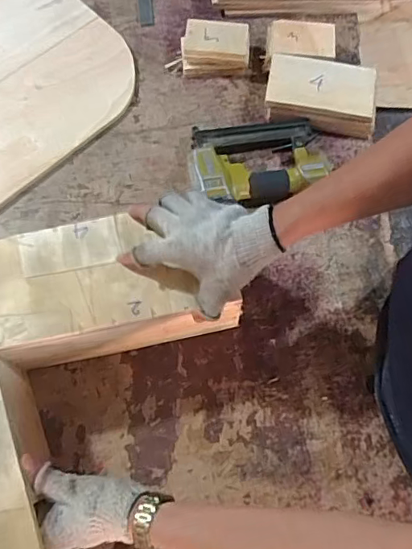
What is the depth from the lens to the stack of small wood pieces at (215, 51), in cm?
82.3
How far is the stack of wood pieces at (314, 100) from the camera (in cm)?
79.4
